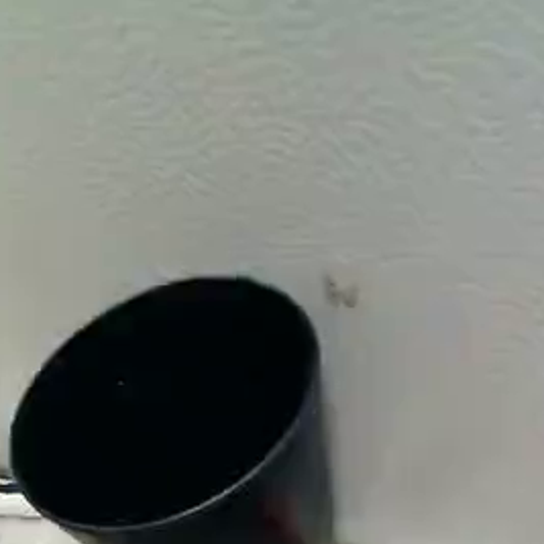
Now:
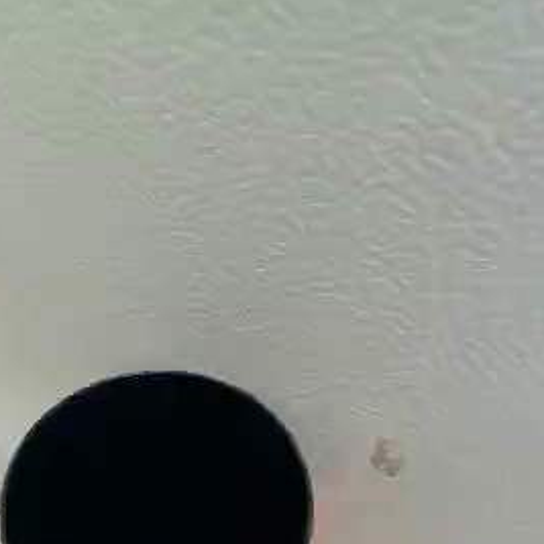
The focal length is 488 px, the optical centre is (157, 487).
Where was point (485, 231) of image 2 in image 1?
[306, 5]
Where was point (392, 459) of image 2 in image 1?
[344, 290]
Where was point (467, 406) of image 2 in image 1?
[387, 200]
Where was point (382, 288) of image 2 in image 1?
[250, 113]
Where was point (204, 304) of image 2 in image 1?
[120, 207]
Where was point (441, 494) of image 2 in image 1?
[410, 307]
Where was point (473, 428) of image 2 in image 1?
[405, 221]
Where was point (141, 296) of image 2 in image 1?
[71, 225]
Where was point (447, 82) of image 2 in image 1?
out of view
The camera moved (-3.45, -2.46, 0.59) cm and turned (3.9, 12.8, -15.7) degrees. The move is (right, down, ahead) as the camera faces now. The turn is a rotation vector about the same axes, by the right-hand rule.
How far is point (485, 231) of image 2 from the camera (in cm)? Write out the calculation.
Same point in image 1: (306, 5)
Lens distortion: too large to triangulate
Depth by eye ≈ 9.3 cm
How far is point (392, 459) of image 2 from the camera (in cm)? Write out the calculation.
Same point in image 1: (344, 290)
Lens distortion: small
With the camera's turn undone = (344, 290) rotated by (-3.9, -12.8, 15.7) degrees = (263, 377)
Shift in x = 263 - 392 = -129 px
Pixels from centre = 263 - 157 = 106 px
Depth = (focal length * move right - pixels from centre * move ahead) / shift = (488 * (-3.45) - 106 * 0.59) / (-129) = (-1683.6 - 62.54) / (-129) = -1746.14 / (-129) = 13.5 cm
